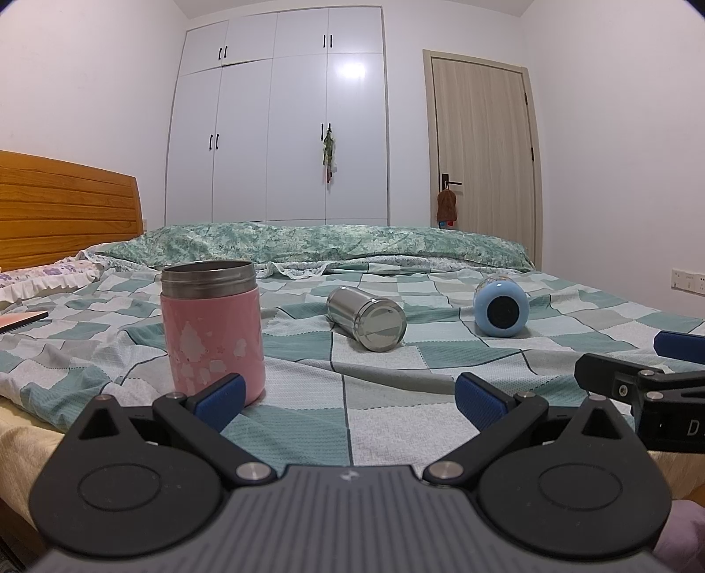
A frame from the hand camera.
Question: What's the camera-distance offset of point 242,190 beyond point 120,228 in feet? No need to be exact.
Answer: 2

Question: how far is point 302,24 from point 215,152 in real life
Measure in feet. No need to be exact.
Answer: 4

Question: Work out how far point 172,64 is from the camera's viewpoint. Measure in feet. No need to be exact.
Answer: 6

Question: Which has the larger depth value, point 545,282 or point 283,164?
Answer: point 283,164

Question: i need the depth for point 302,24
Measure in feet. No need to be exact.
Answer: 7

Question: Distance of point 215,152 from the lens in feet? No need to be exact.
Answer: 7

